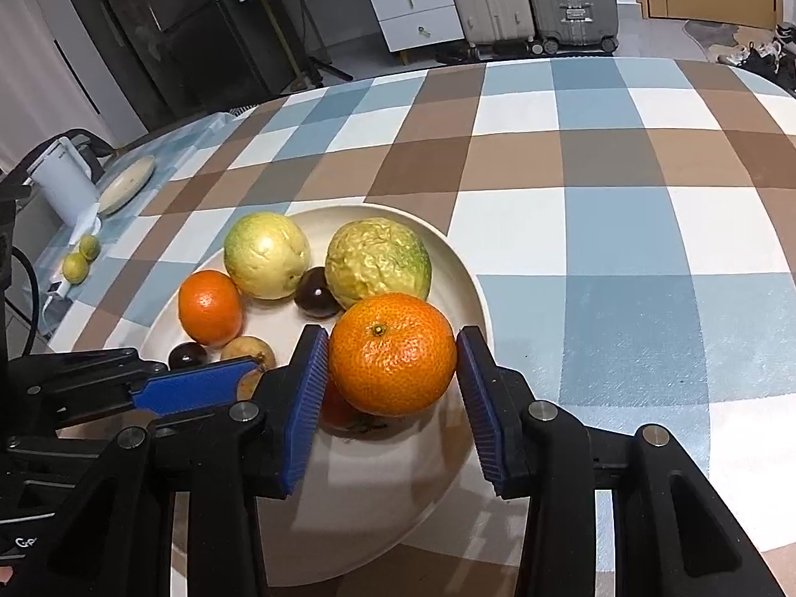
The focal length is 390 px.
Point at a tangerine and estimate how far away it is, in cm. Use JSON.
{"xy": [392, 354], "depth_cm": 11.0}
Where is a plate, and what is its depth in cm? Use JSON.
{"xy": [135, 177], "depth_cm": 75.3}
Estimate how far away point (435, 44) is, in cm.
156.2
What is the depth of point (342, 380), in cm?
11.5
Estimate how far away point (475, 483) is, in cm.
12.3
